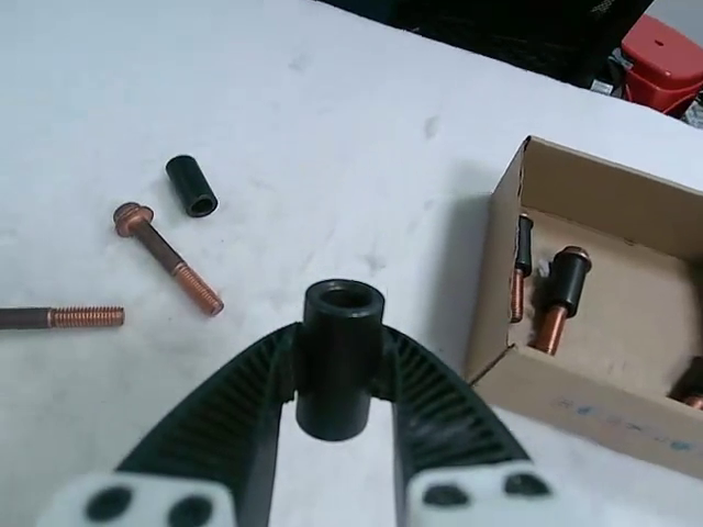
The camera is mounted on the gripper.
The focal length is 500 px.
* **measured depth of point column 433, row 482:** 7.8 cm
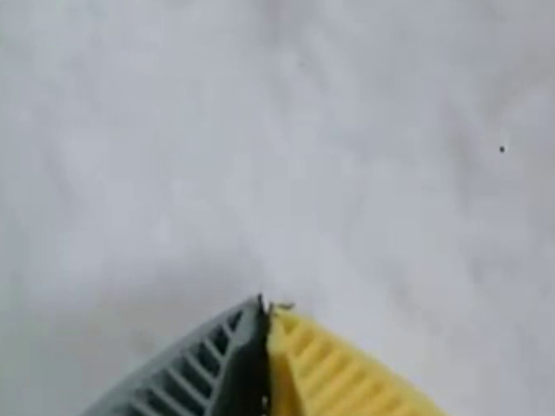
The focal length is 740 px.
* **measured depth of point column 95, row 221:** 14.3 cm
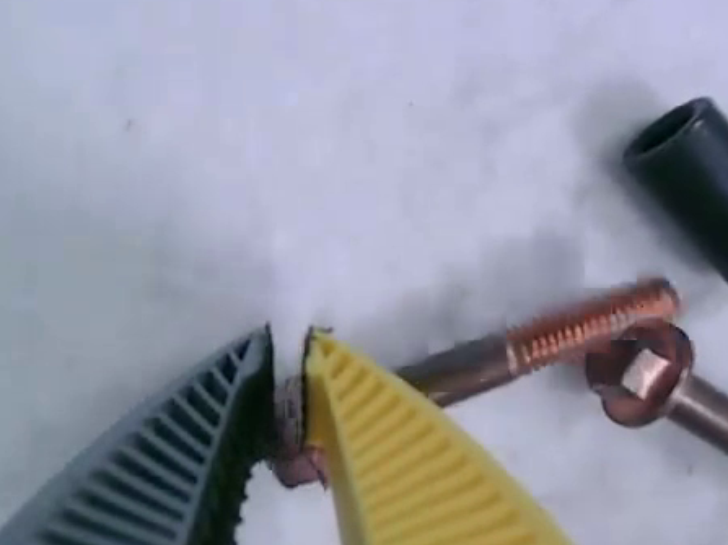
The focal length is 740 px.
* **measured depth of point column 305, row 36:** 12.1 cm
